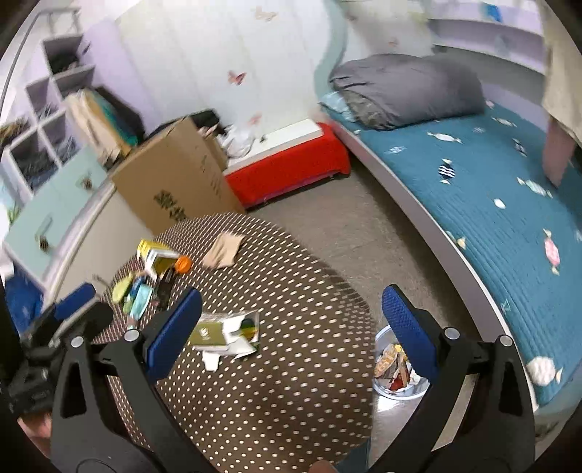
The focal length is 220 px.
Tell me the distance from the viewpoint to the spot at (x=276, y=100).
Answer:
1.41 m.
Tell me the distance from the viewpoint to the spot at (x=290, y=95).
Answer:
1.40 m.
Tell me the distance from the viewpoint to the spot at (x=154, y=272).
Answer:
0.33 m.
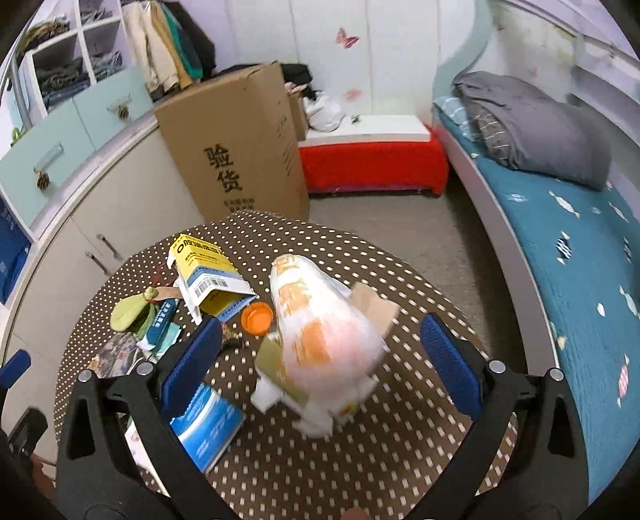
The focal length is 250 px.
Tell me the distance from the viewpoint to the spot at (x=217, y=155).
Answer:
0.83 m.
Tell me the distance from the viewpoint to the spot at (x=236, y=93).
Answer:
0.64 m.
Tell me the distance from the viewpoint to the spot at (x=182, y=184).
Answer:
0.93 m.
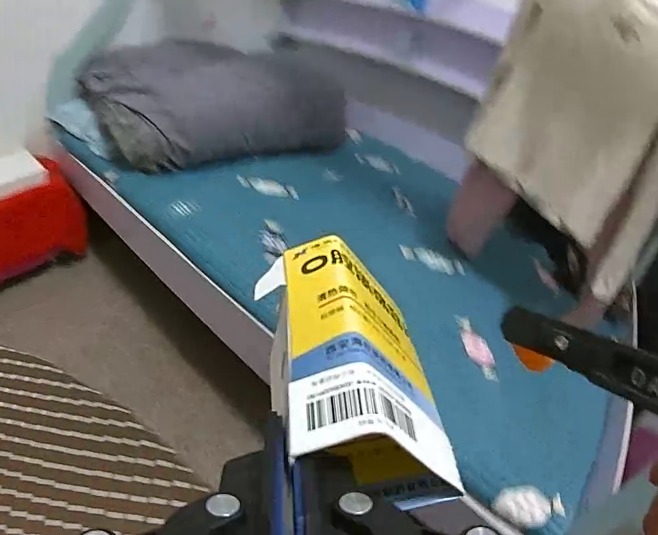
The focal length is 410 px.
Tell me the distance from the viewpoint to the spot at (x=31, y=251).
Answer:
1.10 m.
Tell me the distance from the viewpoint to the spot at (x=115, y=15).
Answer:
1.18 m.
Tell me the distance from the viewpoint to the spot at (x=320, y=119).
Answer:
1.40 m.
